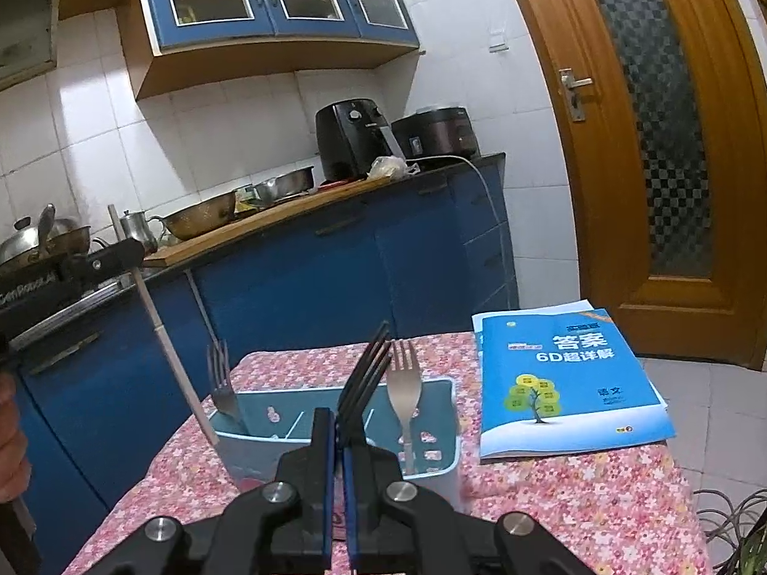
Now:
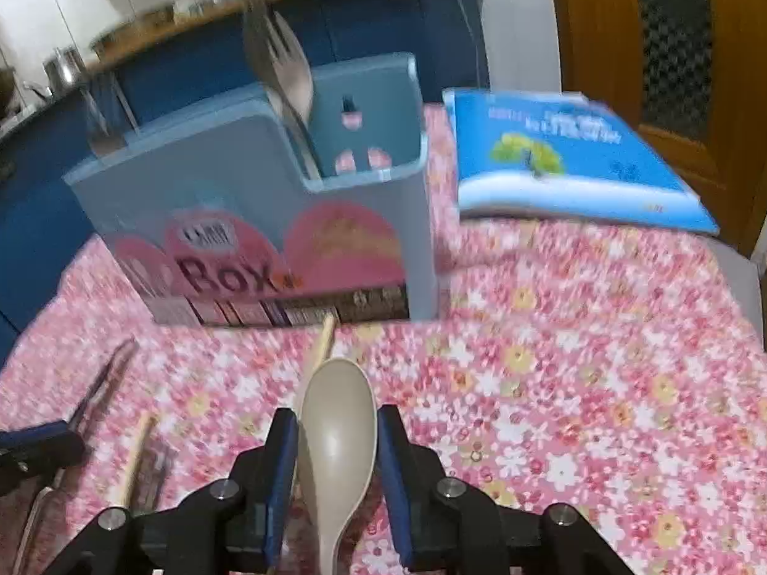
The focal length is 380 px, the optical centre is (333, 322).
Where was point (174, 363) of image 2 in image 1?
hidden
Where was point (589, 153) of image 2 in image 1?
[583, 382]
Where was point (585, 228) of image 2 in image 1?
[568, 461]
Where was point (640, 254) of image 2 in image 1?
[607, 473]
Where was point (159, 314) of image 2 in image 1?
hidden
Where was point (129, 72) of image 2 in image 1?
[203, 267]
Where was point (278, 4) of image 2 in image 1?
[330, 206]
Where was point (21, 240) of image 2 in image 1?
[98, 401]
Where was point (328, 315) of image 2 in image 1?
hidden
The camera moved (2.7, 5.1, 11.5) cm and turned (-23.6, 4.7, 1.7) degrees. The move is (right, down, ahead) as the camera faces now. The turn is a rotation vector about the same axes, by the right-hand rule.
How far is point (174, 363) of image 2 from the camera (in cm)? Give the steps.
Match in image 1: hidden, so can't triangulate
Estimated depth ≈ 19.9 cm
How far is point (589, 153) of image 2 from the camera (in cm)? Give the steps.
Match in image 1: (583, 382)
Lens distortion: too large to triangulate
Estimated depth ≈ 23.5 cm
